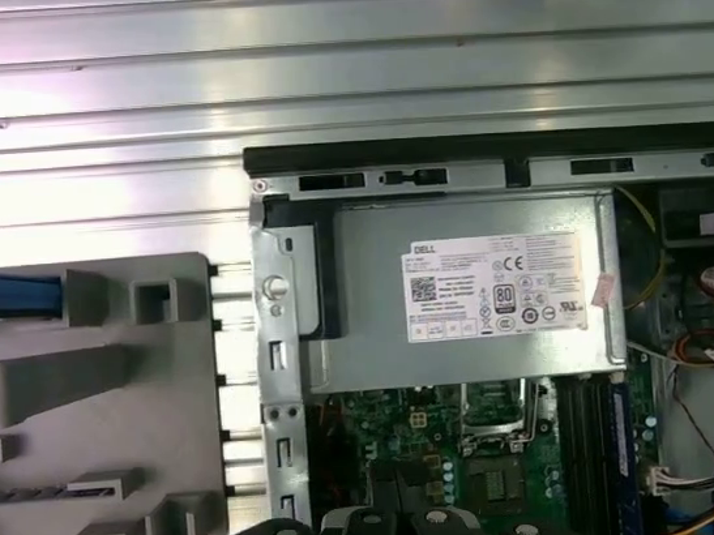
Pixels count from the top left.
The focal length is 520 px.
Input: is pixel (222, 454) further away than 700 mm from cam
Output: No
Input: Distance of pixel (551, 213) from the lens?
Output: Approximately 221 mm
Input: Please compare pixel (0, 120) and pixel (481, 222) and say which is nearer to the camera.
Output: Pixel (481, 222)
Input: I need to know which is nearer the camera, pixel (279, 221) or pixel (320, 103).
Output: Pixel (279, 221)
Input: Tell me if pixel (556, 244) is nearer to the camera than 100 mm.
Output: No
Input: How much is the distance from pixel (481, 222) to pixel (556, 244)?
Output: Approximately 34 mm
